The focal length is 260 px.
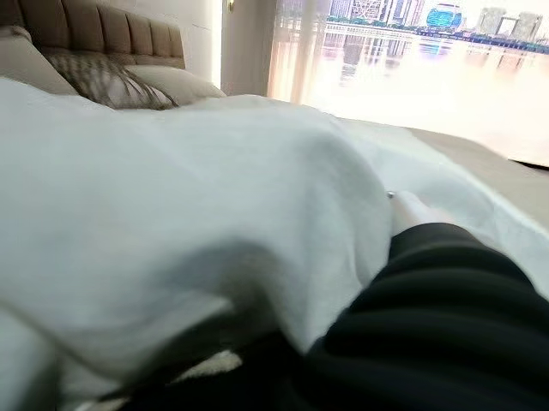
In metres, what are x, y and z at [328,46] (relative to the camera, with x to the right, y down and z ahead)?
(0.530, -1.421, 2.349)

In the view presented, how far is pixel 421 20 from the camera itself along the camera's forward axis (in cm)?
207.9

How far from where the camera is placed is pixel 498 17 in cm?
193.9

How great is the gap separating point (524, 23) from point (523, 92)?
0.531m

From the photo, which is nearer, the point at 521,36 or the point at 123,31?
the point at 123,31

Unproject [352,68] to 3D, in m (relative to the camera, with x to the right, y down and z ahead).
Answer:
(0.757, -1.251, 2.398)

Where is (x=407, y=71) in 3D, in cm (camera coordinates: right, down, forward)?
(119.3, -116.9, 228.9)

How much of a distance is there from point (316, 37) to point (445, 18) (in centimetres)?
98.5

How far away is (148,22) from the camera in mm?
1469

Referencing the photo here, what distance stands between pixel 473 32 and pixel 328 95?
1.163 metres

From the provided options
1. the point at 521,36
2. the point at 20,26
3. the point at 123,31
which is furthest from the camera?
the point at 521,36

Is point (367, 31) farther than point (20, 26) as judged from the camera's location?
Yes

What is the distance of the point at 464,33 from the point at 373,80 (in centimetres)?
69.1

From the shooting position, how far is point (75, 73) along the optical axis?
90.7 centimetres

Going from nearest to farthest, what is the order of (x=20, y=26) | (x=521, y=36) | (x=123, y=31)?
(x=20, y=26) < (x=123, y=31) < (x=521, y=36)

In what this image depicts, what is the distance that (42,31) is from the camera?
3.247 ft

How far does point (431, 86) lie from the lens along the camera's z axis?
230.4 centimetres

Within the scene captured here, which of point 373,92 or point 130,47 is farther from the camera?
point 373,92

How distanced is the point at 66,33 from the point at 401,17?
7.490ft

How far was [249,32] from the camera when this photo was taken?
234.8 centimetres

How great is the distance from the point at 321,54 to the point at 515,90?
1628 mm

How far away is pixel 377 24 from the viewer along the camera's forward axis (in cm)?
217.3

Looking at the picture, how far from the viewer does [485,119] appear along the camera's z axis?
2.369m
